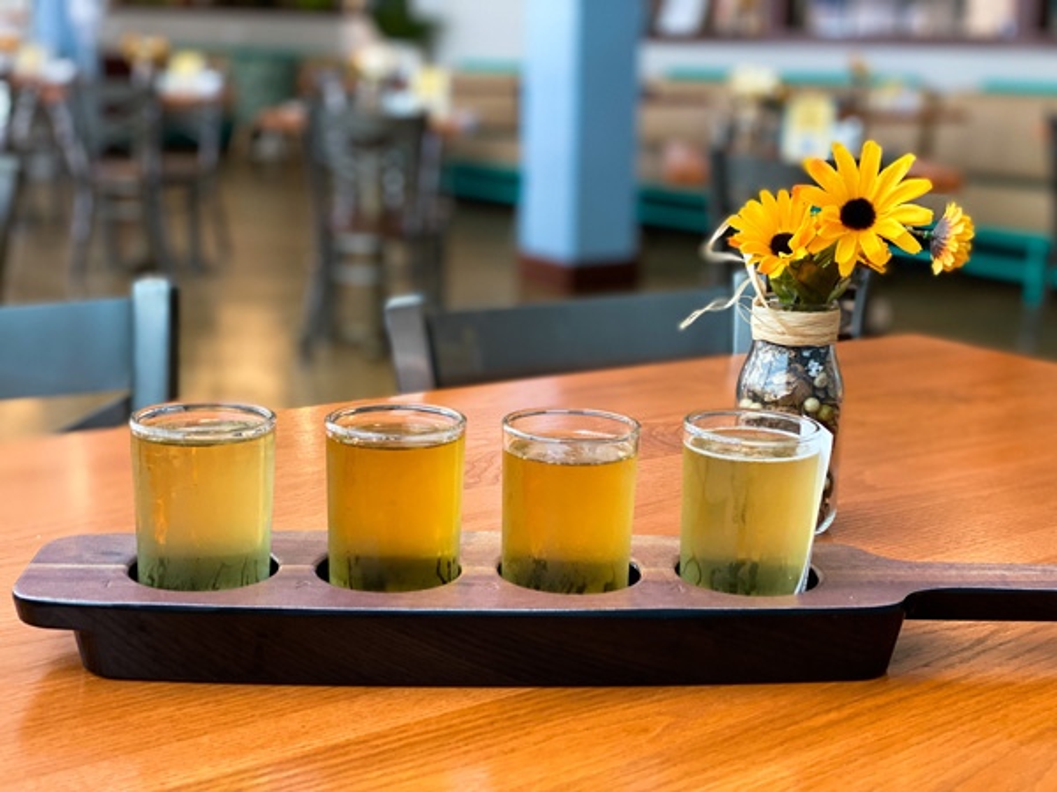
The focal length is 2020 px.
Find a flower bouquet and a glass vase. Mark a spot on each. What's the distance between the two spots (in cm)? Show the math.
Flower bouquet: pixel (825, 271), depth: about 114.4 cm
Glass vase: pixel (798, 396), depth: about 116.8 cm
Offset across the image: about 7.2 cm
Depth offset = 116.8 - 114.4 = 2.4 cm
Distance = sqrt(offset across the image^2 + depth offset^2) = sqrt(7.2^2 + 2.4^2) = 7.6 cm
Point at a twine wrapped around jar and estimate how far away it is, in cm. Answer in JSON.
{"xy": [795, 326], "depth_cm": 115.3}
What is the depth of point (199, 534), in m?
1.040
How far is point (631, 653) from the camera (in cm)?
102.1
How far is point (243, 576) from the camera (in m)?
1.045
